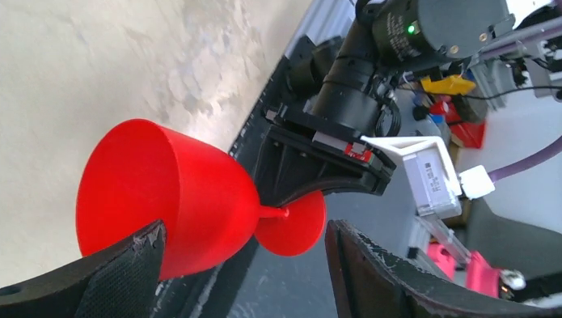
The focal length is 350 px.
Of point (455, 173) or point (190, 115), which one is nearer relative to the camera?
point (455, 173)

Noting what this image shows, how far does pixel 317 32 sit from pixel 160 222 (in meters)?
0.62

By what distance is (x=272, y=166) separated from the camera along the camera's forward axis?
0.31 meters

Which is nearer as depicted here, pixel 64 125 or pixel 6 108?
pixel 6 108

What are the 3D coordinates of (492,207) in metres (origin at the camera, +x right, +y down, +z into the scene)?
(1.525, 0.352, 2.528)

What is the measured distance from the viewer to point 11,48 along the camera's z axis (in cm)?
34.8

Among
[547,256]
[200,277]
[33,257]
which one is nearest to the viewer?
[33,257]

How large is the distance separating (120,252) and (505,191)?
9.703 feet

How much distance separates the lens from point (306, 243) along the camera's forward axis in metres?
0.29

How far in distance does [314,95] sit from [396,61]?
0.34 m

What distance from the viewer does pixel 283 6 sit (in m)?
0.64

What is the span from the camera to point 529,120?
2740 millimetres

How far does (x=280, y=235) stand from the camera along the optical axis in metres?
0.30

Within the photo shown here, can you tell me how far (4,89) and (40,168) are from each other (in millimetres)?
85

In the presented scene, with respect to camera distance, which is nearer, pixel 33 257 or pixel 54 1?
pixel 33 257

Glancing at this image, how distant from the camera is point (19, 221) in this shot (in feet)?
1.09

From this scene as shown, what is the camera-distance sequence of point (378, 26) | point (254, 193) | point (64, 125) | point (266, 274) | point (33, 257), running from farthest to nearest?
point (266, 274) → point (64, 125) → point (33, 257) → point (378, 26) → point (254, 193)

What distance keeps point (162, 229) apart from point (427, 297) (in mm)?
104

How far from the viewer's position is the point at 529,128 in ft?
8.86

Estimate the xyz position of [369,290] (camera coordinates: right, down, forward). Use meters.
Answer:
(0.026, 0.039, 0.101)

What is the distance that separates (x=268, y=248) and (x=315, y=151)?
0.10m

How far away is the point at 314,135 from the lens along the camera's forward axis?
0.28 metres

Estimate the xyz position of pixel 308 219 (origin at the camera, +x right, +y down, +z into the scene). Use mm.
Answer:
(23, 51, 294)
